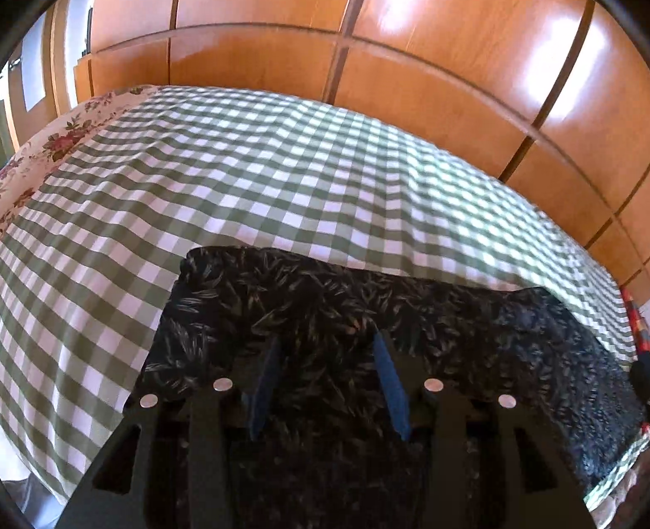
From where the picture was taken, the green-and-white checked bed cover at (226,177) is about 21.6 centimeters away.
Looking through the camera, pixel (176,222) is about 17.3 centimeters away.
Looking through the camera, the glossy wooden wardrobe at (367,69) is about 34.5 centimeters away.
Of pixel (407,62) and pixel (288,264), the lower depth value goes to pixel (288,264).
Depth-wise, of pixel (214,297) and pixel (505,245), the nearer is pixel (214,297).
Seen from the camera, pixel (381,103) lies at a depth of 38.9 centimeters.
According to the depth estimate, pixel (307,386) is 11.3 centimeters from the camera.
